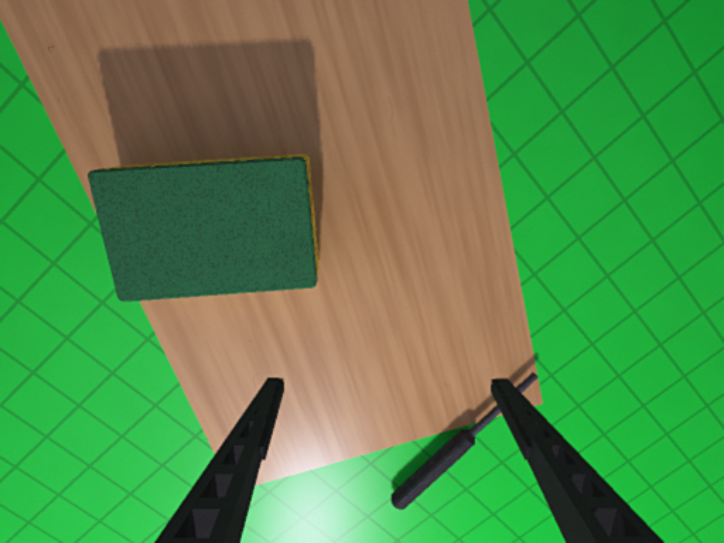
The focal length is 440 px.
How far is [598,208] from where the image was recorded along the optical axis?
0.786 ft

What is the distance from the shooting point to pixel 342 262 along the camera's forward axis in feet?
0.79

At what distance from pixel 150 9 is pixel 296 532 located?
0.32 m

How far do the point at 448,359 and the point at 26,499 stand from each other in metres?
0.28

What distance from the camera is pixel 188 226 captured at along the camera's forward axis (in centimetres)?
19.6

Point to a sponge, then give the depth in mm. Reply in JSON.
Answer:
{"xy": [208, 226], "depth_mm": 197}

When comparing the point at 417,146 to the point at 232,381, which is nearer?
the point at 417,146

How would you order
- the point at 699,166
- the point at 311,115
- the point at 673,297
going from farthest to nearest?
the point at 673,297 > the point at 699,166 > the point at 311,115

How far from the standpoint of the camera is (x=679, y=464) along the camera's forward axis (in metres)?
0.30

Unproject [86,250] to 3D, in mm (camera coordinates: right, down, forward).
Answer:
(-145, -11, 229)

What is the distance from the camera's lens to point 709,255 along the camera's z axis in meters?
0.25

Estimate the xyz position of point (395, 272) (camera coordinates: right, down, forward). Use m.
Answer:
(0.019, 0.000, 0.243)

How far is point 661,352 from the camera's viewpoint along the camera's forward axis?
0.886 ft

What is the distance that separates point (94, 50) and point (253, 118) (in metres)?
0.08

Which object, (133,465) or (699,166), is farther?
(133,465)

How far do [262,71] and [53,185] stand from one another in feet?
0.39

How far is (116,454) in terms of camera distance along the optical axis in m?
0.27

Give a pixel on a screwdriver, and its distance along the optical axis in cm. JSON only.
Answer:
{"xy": [446, 457], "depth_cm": 27.0}

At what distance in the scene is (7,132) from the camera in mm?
210
